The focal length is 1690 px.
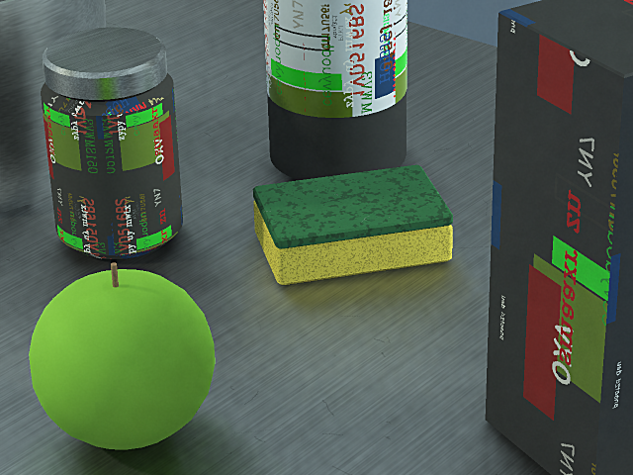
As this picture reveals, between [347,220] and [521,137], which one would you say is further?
[347,220]

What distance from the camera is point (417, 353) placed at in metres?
0.77

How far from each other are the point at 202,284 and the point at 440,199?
0.410 feet

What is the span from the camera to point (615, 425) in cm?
65.0

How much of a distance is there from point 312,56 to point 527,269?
25.6 centimetres

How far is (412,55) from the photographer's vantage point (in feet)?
3.47

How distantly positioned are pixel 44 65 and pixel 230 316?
0.493 feet

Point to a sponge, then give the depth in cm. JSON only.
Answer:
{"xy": [352, 224], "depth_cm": 81.6}

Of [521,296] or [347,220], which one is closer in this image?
[521,296]

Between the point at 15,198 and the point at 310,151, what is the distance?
158mm

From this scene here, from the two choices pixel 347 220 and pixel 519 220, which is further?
pixel 347 220

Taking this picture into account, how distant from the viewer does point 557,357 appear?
2.154 feet

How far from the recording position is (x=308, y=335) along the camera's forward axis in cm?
78.0

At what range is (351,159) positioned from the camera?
2.960 ft

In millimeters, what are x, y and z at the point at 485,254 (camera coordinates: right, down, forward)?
(84, 9, 841)

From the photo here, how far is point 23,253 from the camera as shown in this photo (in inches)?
33.54

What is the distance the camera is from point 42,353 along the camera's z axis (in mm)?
679

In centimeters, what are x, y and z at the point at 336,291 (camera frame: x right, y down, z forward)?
(1.0, 2.6, 81.3)
